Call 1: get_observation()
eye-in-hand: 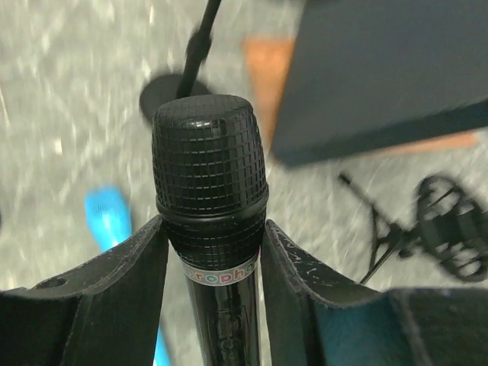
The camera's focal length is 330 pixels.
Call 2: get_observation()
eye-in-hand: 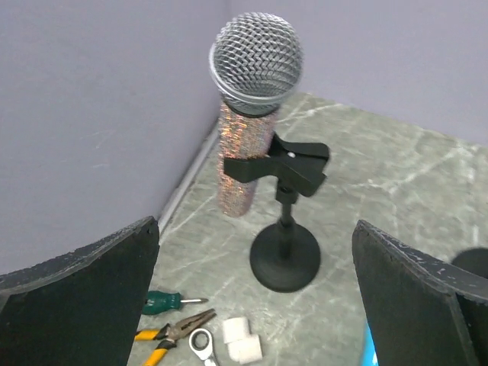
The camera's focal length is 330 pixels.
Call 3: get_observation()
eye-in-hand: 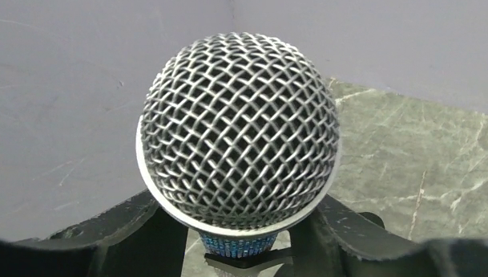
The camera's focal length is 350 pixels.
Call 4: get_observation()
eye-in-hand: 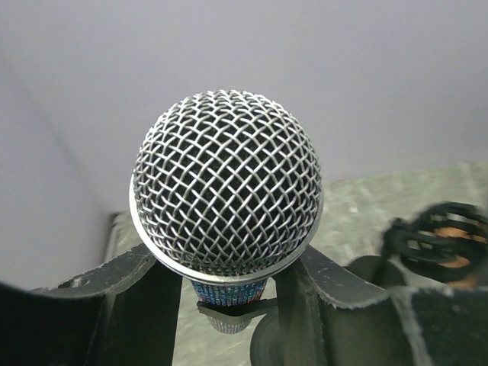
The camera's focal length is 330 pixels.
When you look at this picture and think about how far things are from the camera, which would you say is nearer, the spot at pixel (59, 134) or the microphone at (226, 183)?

The nearer to the camera, of the spot at pixel (59, 134) and the microphone at (226, 183), is the microphone at (226, 183).

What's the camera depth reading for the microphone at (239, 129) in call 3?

Measured from the camera, the microphone at (239, 129) in call 3 is 7.9 centimeters away.

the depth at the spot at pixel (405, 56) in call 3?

The spot at pixel (405, 56) in call 3 appears at a camera distance of 47.3 centimeters.

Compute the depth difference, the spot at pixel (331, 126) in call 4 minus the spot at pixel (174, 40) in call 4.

Measured from the camera, the spot at pixel (331, 126) in call 4 sits behind the spot at pixel (174, 40) in call 4 by 13.8 centimeters.

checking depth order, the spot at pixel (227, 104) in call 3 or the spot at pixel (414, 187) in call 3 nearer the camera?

Depth-wise, of the spot at pixel (227, 104) in call 3 and the spot at pixel (414, 187) in call 3, the nearer is the spot at pixel (227, 104) in call 3.

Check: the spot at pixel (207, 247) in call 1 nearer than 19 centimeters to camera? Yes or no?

yes

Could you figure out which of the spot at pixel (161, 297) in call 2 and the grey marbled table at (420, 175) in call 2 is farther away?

Of the spot at pixel (161, 297) in call 2 and the grey marbled table at (420, 175) in call 2, the more remote from the camera is the grey marbled table at (420, 175) in call 2.

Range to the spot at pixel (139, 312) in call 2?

In camera coordinates, the spot at pixel (139, 312) in call 2 has a depth of 12.7 centimeters.

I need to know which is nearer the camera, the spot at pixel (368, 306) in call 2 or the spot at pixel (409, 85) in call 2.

Between the spot at pixel (368, 306) in call 2 and the spot at pixel (409, 85) in call 2, the one closer to the camera is the spot at pixel (368, 306) in call 2.

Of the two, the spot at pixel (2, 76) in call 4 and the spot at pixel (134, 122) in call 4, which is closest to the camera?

Between the spot at pixel (2, 76) in call 4 and the spot at pixel (134, 122) in call 4, the one more in the foreground is the spot at pixel (2, 76) in call 4.

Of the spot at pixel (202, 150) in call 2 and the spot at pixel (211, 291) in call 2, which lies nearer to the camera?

Of the spot at pixel (202, 150) in call 2 and the spot at pixel (211, 291) in call 2, the camera is closer to the spot at pixel (211, 291) in call 2.

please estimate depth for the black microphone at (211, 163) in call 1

Measured from the camera, the black microphone at (211, 163) in call 1 is 11.0 centimeters away.

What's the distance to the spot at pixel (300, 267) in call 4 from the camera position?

The distance from the camera to the spot at pixel (300, 267) in call 4 comes out to 9.5 centimeters.

